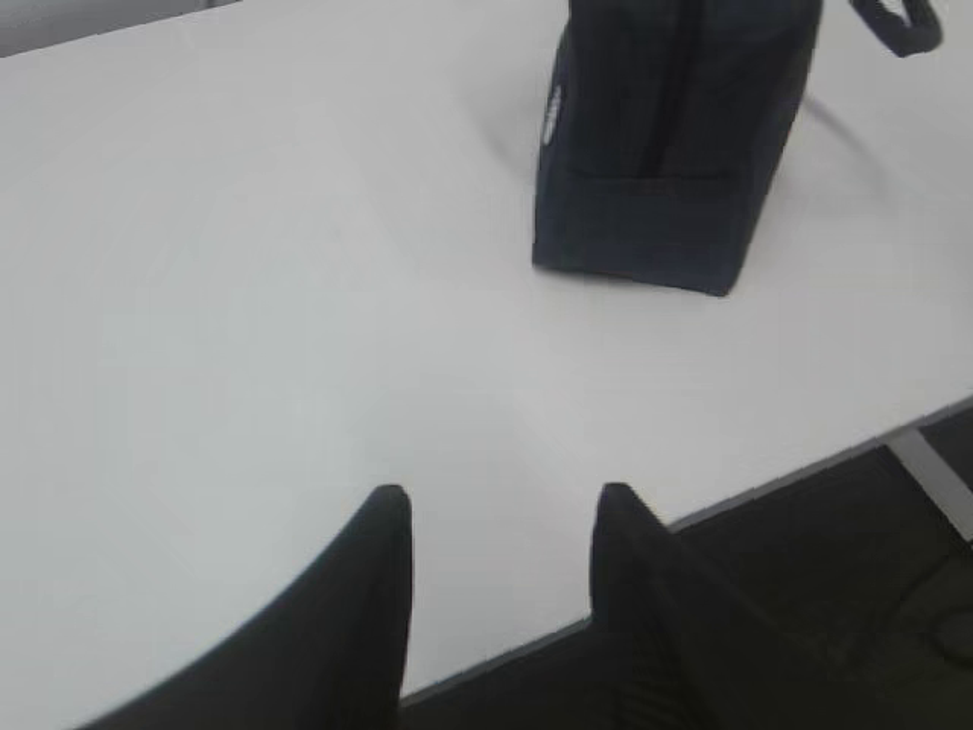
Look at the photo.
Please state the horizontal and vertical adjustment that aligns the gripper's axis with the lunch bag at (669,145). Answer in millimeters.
right: 81, up: 35
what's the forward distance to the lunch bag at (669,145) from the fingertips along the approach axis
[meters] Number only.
0.262
